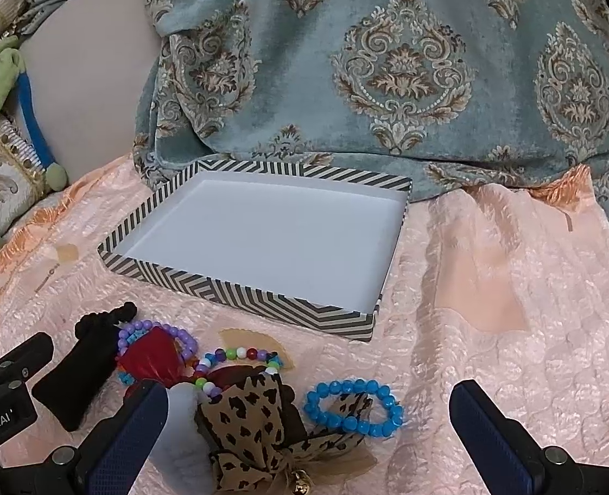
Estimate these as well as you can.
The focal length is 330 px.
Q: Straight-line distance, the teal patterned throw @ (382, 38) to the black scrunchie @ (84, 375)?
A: 56.0 cm
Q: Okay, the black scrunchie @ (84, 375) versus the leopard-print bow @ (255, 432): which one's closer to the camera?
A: the leopard-print bow
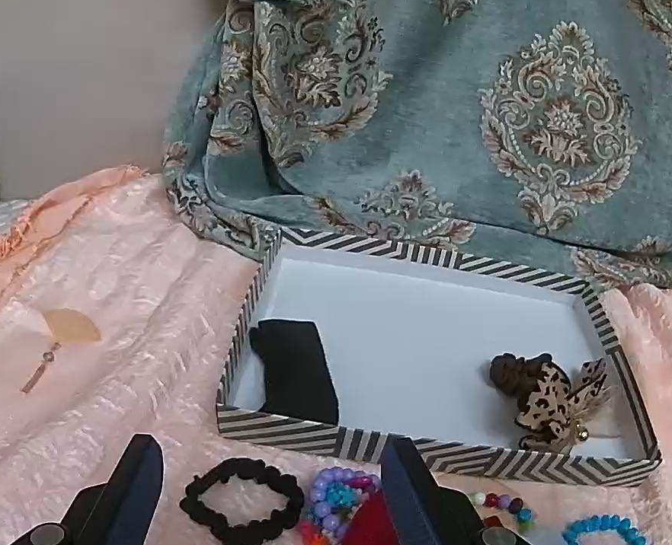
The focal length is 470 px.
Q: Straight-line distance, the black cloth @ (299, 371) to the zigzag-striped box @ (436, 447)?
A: 10.7 cm
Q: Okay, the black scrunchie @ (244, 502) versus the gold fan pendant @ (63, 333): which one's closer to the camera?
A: the black scrunchie
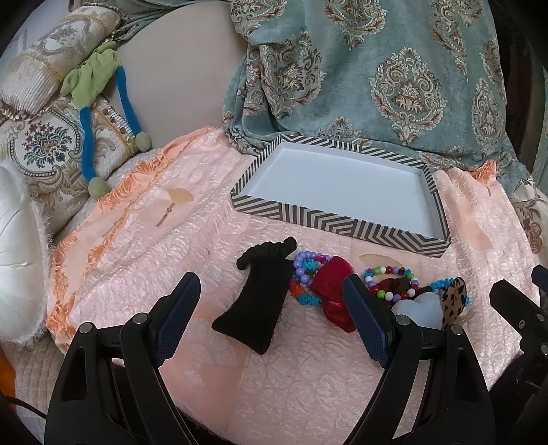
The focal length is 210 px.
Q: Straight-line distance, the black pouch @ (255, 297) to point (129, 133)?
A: 73.6 cm
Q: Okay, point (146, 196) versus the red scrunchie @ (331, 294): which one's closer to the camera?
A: the red scrunchie @ (331, 294)
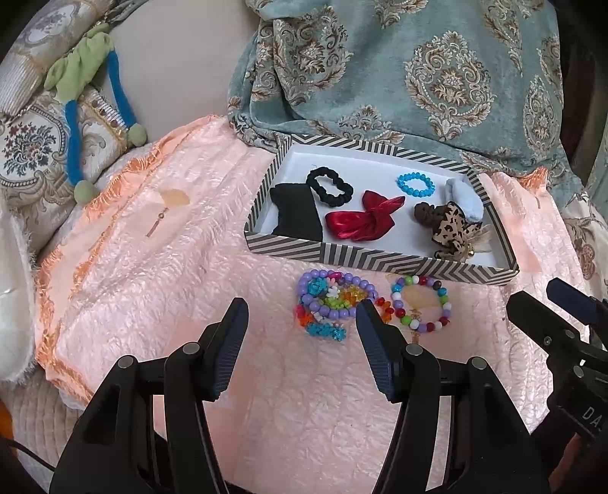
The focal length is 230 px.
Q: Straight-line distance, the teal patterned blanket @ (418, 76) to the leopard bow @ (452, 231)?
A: 35.4 cm
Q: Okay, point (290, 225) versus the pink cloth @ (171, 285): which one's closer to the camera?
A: the pink cloth @ (171, 285)
